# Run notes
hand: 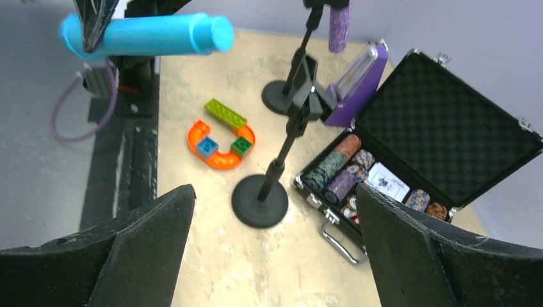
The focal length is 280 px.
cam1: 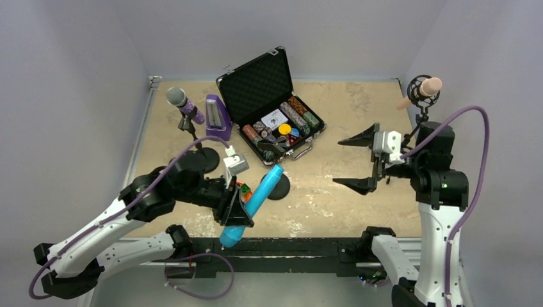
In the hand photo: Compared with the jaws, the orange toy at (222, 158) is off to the left.
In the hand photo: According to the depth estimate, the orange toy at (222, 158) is 550 mm from the camera.
